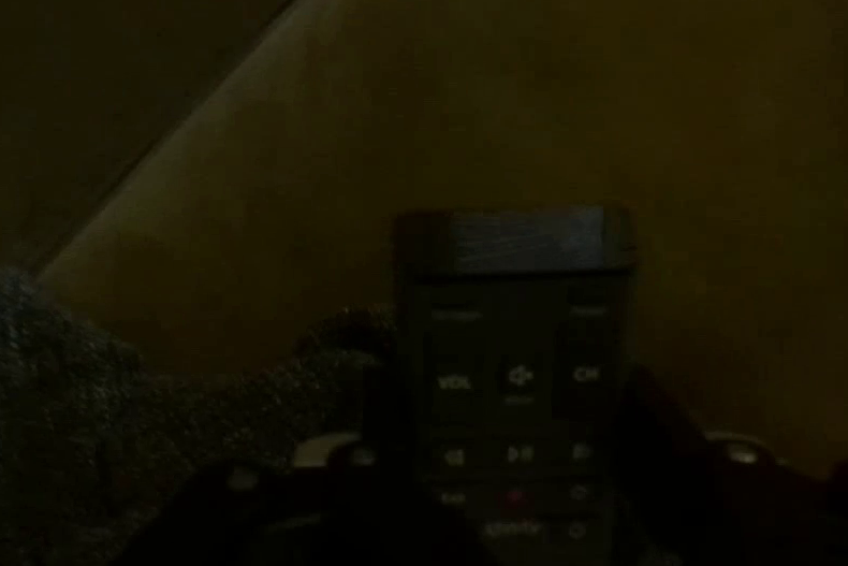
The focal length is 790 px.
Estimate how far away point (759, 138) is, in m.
0.414
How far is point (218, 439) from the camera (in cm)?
34.6
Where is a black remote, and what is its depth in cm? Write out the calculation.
Position in the image: (513, 277)
Edges: (406, 395), (616, 395)
Size in pixels = 616 - 406 = 210 px
Actual size ≈ 4.1 cm
Depth = focal length * actual size / size in pixels = 790 * 4.1 / 210 = 15.4 cm
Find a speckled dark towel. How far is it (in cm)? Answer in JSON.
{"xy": [64, 436], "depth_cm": 39.6}
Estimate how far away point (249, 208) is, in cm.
42.8
